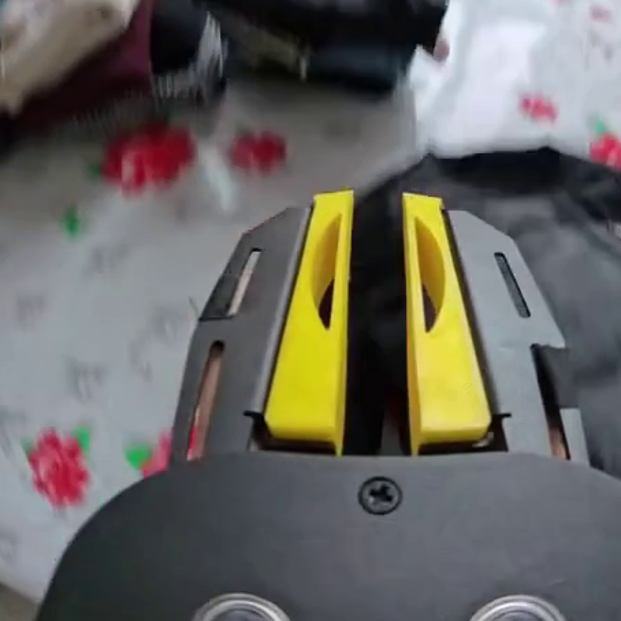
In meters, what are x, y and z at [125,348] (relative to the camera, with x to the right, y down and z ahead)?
(-0.185, 0.045, 0.375)

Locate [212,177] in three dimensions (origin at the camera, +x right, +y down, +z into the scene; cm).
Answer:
(-12.3, -15.5, 44.7)

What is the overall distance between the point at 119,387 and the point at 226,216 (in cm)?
21.3

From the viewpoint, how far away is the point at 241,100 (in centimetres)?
49.6

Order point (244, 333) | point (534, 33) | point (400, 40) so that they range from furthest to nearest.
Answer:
1. point (534, 33)
2. point (400, 40)
3. point (244, 333)

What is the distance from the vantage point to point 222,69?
497 millimetres

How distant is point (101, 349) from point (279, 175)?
0.277 m

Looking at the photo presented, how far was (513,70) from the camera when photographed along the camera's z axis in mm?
520

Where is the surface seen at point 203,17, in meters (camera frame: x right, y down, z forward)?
(-0.170, -0.384, 0.421)

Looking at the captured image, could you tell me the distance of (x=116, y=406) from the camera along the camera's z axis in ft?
1.164

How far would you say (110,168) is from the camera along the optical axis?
459 millimetres

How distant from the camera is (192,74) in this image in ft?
1.492

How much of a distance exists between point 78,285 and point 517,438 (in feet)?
1.480

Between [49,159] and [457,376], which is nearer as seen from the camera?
[457,376]

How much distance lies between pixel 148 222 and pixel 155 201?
0.030 metres

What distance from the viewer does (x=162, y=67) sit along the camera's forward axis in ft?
1.415

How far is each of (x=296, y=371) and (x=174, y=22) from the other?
1.695 ft

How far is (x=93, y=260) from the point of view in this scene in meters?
0.411

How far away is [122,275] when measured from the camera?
1.323 feet

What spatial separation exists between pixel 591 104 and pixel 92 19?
77.6 centimetres

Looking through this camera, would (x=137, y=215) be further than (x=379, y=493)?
Yes

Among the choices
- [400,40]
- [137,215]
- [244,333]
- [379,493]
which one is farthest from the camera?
[137,215]

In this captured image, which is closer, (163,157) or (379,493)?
(379,493)
